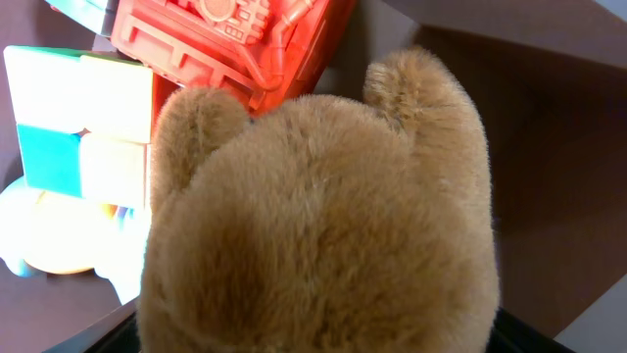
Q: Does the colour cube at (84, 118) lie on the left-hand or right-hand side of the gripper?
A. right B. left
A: B
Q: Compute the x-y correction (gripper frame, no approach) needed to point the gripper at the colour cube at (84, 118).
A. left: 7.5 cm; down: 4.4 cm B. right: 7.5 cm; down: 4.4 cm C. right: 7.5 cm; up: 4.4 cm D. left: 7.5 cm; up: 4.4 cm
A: D
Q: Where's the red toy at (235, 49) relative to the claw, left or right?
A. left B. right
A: A
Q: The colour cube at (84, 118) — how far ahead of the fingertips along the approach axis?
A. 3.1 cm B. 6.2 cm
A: A
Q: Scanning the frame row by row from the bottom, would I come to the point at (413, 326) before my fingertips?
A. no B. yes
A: B
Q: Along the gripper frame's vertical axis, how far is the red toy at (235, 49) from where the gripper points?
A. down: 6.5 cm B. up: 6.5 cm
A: B
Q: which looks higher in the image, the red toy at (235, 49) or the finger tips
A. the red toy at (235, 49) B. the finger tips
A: A
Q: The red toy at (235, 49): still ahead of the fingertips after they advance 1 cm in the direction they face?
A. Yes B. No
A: A
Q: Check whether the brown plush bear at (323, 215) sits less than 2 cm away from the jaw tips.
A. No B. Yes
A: A
